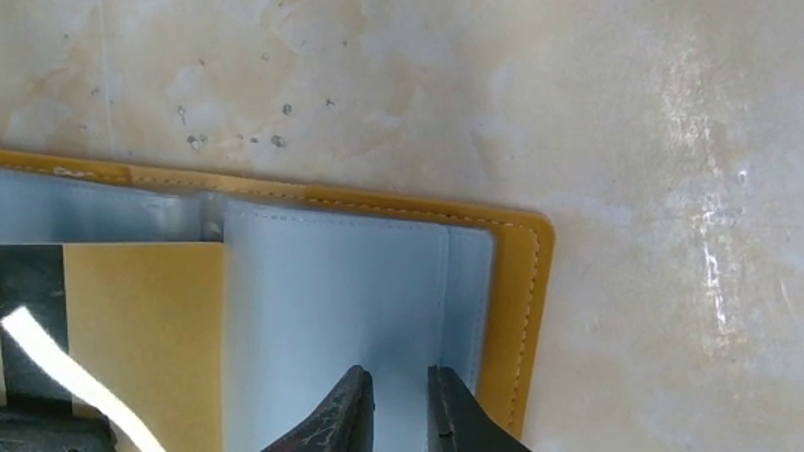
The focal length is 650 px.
Q: How far is the thin gold credit card from the end of the gripper fingers?
A: Distance from the claw tips to the thin gold credit card is estimated at 64 millimeters.
